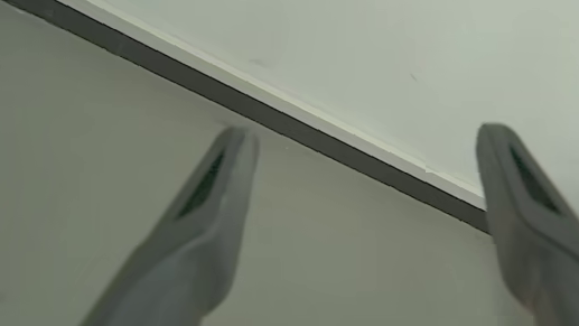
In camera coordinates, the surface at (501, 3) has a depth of 0.661 m.
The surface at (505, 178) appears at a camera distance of 0.089 m.
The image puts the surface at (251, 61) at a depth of 0.788 m.
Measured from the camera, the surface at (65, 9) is 0.776 m away.
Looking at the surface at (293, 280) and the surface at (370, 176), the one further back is the surface at (370, 176).
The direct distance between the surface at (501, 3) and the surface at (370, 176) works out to 0.351 m.
